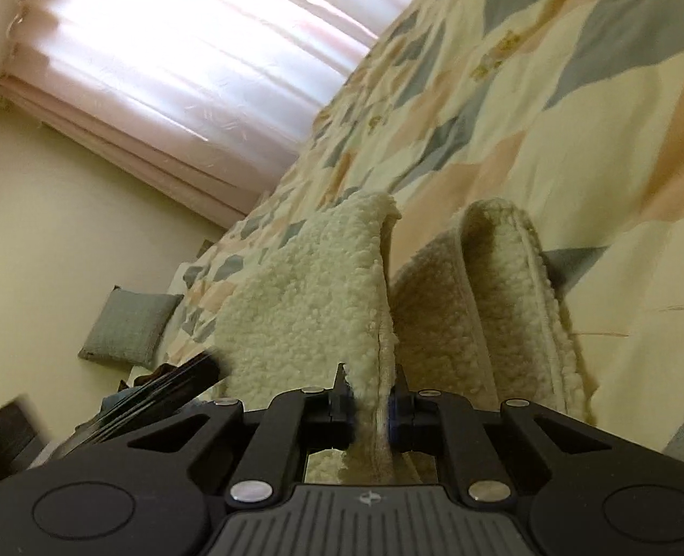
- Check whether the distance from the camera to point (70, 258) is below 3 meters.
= yep
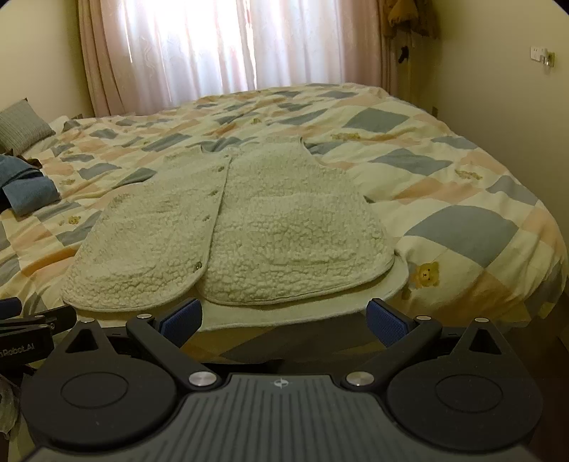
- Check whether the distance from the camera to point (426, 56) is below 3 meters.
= yep
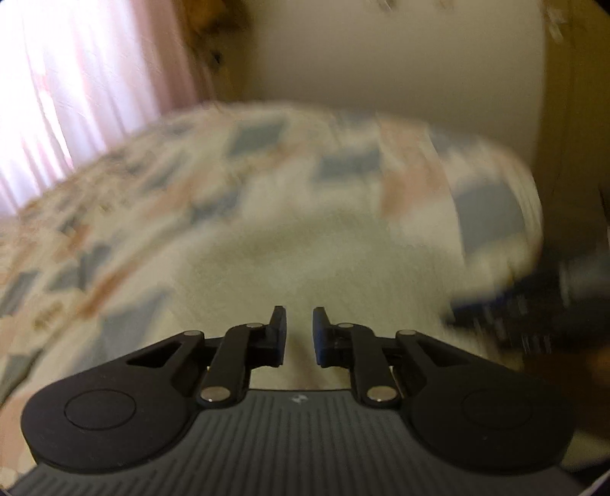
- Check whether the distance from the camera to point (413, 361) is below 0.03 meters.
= nope
